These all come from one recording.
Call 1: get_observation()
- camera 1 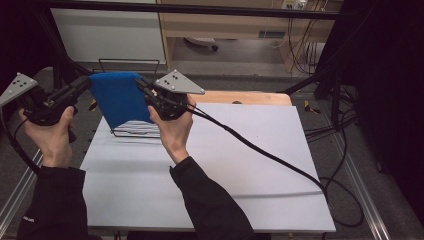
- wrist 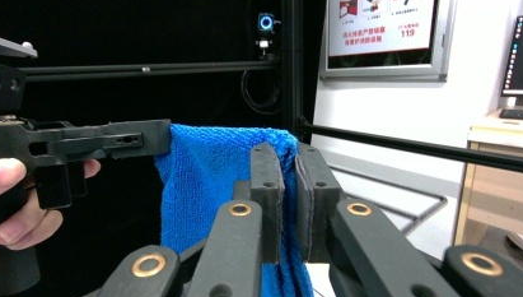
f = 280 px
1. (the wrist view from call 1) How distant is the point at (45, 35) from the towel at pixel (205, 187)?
97.5 centimetres
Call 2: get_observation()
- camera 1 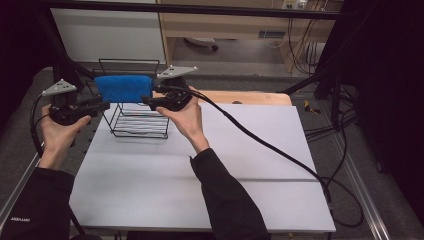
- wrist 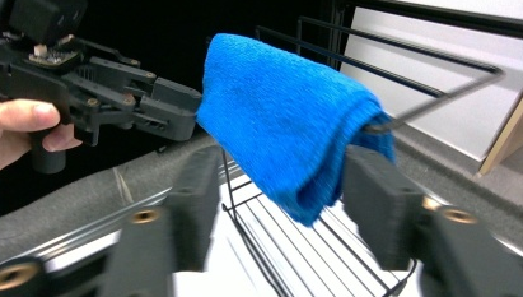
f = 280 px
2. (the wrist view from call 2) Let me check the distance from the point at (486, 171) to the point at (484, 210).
21.0 centimetres
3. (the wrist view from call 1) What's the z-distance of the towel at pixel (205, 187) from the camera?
16.3 centimetres
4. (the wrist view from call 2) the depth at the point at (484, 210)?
108.7 centimetres
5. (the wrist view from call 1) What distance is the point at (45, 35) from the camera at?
81.9 centimetres
